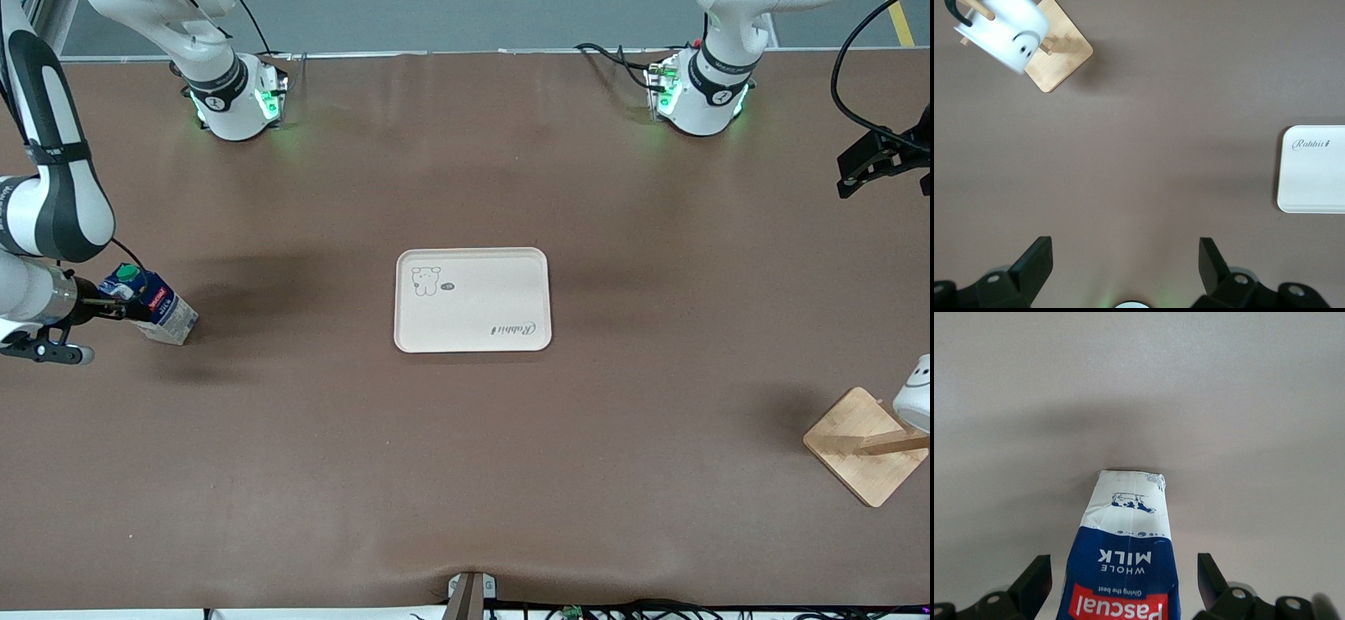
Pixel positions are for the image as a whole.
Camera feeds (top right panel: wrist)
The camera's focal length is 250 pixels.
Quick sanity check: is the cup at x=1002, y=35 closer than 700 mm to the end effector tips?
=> Yes.
